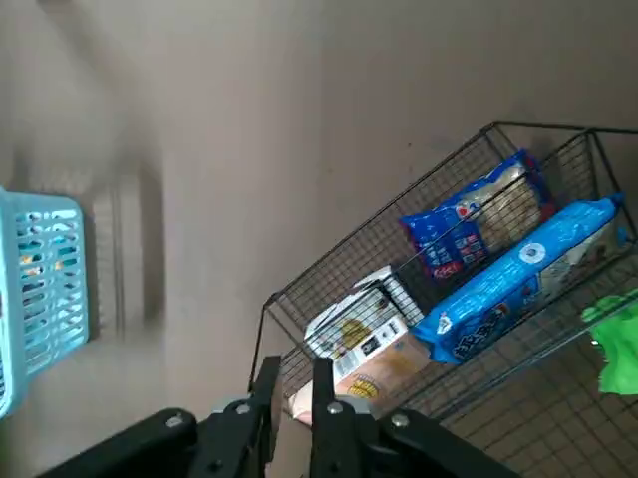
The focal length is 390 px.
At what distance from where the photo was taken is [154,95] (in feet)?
1.960

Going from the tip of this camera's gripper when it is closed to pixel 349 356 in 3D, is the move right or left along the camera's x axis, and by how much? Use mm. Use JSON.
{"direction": "right", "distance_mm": 39}

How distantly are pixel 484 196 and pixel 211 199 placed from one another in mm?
399

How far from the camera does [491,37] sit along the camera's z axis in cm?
52.4

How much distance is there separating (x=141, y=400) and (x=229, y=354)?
0.191 meters

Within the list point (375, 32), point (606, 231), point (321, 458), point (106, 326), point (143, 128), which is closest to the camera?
point (321, 458)

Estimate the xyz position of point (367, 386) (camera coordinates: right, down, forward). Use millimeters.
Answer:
(51, 159, 418)

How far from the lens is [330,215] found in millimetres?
586

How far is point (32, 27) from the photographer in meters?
0.609

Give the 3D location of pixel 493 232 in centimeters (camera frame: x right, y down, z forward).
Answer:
(23.0, -1.1, 50.9)

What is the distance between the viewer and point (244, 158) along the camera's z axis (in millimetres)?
591

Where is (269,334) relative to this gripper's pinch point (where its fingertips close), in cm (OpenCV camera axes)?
(-7.3, 9.6, 46.7)

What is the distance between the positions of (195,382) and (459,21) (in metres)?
0.688

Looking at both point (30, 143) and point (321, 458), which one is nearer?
point (321, 458)

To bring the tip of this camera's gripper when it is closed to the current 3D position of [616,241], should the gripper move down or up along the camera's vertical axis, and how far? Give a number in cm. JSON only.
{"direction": "up", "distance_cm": 5.4}

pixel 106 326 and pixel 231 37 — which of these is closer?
pixel 231 37

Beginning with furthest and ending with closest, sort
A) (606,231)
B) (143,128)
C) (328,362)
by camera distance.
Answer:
(143,128) → (606,231) → (328,362)

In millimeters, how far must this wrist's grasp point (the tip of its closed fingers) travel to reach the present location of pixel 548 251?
306

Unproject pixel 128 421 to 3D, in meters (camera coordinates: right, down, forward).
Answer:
(-0.341, 0.322, 0.679)

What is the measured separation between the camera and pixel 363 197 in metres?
0.575

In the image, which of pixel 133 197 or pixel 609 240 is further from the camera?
pixel 133 197

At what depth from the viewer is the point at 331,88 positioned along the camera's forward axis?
0.561 metres

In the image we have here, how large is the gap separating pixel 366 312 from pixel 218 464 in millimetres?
468

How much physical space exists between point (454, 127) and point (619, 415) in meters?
0.489

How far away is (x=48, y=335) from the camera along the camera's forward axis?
0.565 meters

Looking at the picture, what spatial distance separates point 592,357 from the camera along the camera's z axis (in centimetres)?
56.1

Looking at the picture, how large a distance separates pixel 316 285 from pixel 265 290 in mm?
83
